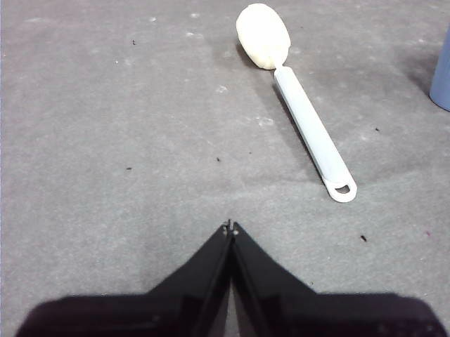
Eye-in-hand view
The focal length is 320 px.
What gripper opening do I need for the handle near (336, 177)?
Options: 4cm | 2cm | 8cm
Answer: 2cm
Quick one: depth of the handle near (336, 177)?
Options: 24cm | 14cm | 39cm
Answer: 24cm
